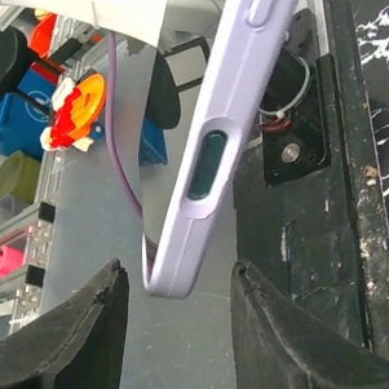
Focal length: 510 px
* **the point at x=288, y=169 depth (from camera):** 0.489m.
* **distance between the point at x=273, y=100 and the phone case at x=252, y=54:** 0.427m.
* **line length the point at x=288, y=169 to the point at x=54, y=284:** 0.413m.
* **lens-to-phone case at x=252, y=54 distance:** 0.088m.
* **lens-to-point at x=9, y=358 distance:** 0.074m.
* **the point at x=304, y=333 distance from lens:** 0.090m.
* **Distance (the point at x=304, y=333, the point at x=126, y=197):** 0.595m.
